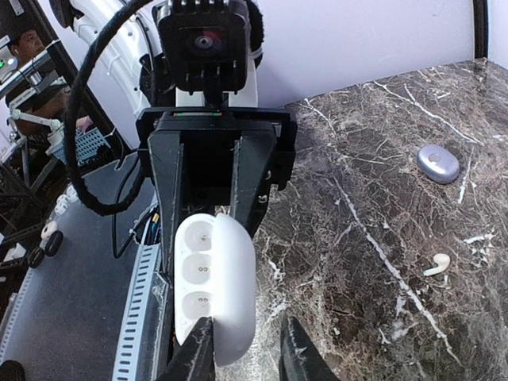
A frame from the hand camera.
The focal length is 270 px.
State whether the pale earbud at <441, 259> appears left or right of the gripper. right
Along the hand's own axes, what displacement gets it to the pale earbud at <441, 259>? right by 193mm; down by 67mm; forward by 105mm
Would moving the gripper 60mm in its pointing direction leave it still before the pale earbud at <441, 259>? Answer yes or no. yes
